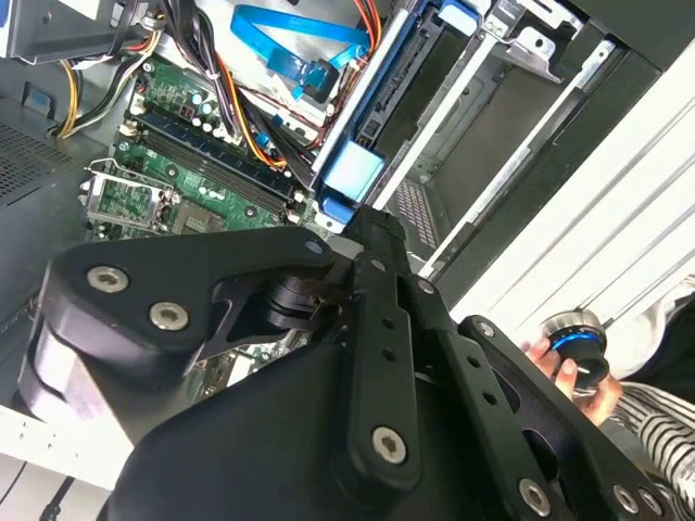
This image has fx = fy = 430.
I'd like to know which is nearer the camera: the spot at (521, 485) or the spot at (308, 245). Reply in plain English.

Between the spot at (521, 485) and the spot at (308, 245), the lens is nearest to the spot at (521, 485).

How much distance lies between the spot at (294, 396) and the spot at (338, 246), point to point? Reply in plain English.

Straight-line distance, the spot at (294, 396) to the spot at (338, 246): 2.4 inches.

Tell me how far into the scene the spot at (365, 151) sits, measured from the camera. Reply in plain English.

Judging by eye, the spot at (365, 151) is 8.4 inches from the camera.

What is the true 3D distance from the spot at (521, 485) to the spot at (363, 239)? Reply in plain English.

Taking depth into account, the spot at (521, 485) and the spot at (363, 239) are 3.4 inches apart.

